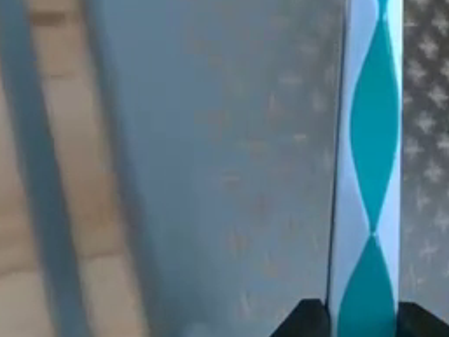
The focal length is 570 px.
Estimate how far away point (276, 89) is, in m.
0.147
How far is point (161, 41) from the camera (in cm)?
13.1
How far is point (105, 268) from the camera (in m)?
0.269
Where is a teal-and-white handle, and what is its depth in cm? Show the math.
Pixel: (362, 297)
Endpoints: (335, 199), (398, 200)
Span in pixels = sqrt((398 - 335)^2 + (200 - 199)^2) = 63 px
Physical span ≈ 1.1 cm
Distance = focal length * physical span / span in pixels = 570 * 1.1 / 63 = 10.0 cm
